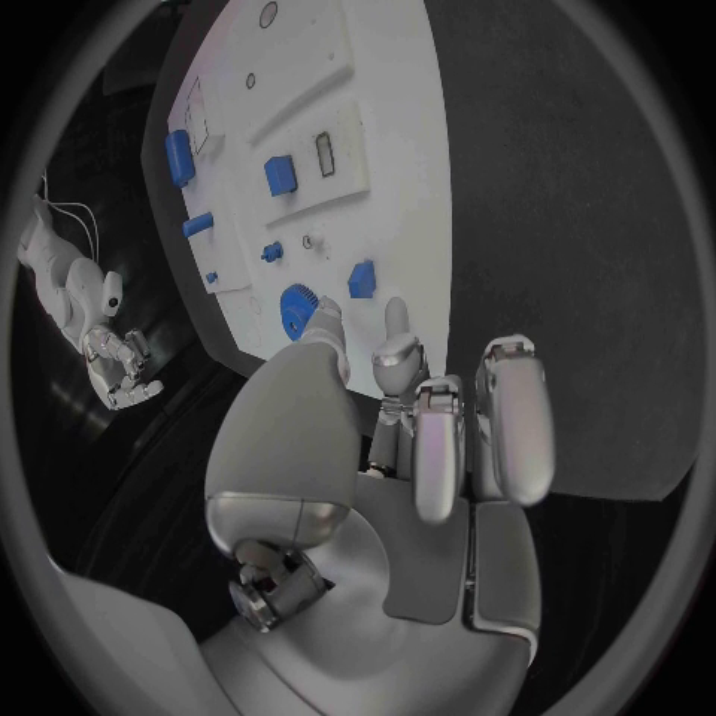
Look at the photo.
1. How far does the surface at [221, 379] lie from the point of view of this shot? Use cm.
It's about 98.0 centimeters away.
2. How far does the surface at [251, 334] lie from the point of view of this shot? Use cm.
It's about 29.6 centimeters away.
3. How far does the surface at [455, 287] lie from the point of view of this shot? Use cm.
It's about 12.5 centimeters away.
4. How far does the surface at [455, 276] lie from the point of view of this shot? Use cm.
It's about 12.1 centimeters away.
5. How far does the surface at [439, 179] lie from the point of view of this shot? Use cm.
It's about 9.4 centimeters away.
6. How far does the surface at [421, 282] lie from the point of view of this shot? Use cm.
It's about 13.1 centimeters away.
